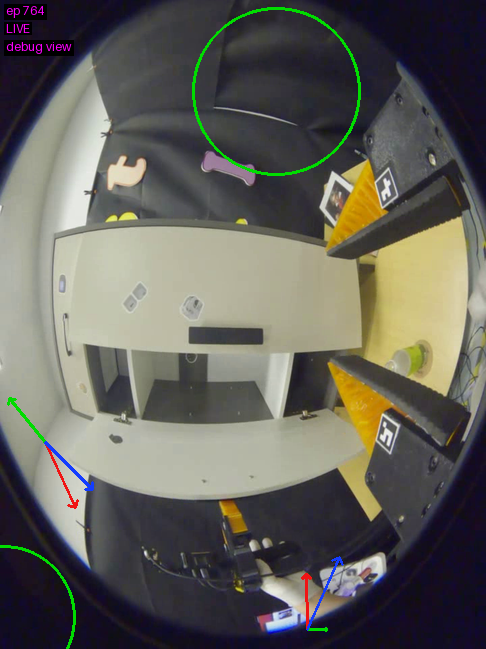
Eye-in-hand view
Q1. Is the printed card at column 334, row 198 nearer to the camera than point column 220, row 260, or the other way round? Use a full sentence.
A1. Measured from the camera, the closer of point column 220, row 260 and the printed card at column 334, row 198 is point column 220, row 260.

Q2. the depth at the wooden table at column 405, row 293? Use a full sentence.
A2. The wooden table at column 405, row 293 sits 427 mm from the camera.

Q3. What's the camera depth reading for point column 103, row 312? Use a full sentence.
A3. The distance between the lens and point column 103, row 312 is 378 mm.

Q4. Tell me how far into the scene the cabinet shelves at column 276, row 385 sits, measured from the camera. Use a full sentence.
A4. The camera sees the cabinet shelves at column 276, row 385 at a depth of 608 mm.

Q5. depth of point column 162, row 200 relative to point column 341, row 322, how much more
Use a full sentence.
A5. Along the optical axis, point column 162, row 200 is offset behind point column 341, row 322 by 347 mm.

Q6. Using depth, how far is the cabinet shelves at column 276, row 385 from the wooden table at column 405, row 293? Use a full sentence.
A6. distance from the cabinet shelves at column 276, row 385 to the wooden table at column 405, row 293 is roughly 505 mm

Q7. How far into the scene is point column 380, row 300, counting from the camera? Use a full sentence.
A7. Along the camera's viewing axis, point column 380, row 300 is 543 mm out.

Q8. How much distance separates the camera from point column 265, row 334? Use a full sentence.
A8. Point column 265, row 334 lies at roughly 454 mm from the camera.

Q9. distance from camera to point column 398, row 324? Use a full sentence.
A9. Point column 398, row 324 lies at roughly 463 mm from the camera.

